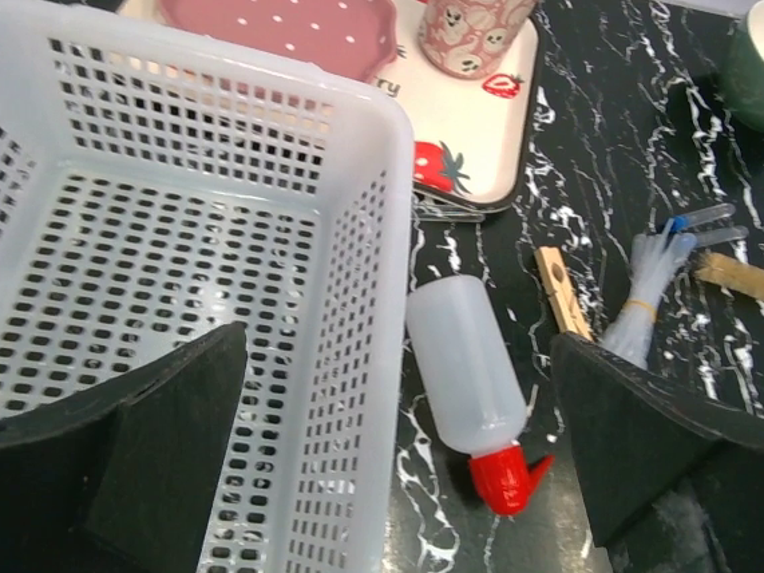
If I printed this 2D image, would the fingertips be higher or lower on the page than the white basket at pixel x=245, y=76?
lower
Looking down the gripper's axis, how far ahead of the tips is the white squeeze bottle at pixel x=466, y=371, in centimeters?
about 8.5cm
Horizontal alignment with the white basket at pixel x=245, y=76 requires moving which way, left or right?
left
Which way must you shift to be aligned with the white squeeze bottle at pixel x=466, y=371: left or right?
right
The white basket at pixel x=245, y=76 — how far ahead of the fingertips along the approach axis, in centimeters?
about 20.8cm
